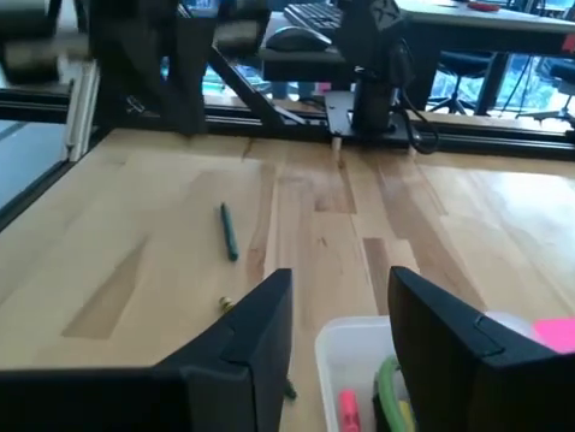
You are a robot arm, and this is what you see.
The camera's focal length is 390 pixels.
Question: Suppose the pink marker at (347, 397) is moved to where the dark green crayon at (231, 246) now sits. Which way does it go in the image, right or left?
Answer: Left

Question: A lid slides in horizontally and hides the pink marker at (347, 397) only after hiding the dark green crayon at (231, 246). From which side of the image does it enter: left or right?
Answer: Left

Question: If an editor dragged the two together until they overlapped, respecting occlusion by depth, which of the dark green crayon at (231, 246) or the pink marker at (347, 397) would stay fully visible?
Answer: The pink marker

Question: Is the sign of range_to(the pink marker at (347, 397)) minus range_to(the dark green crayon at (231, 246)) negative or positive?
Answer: Negative

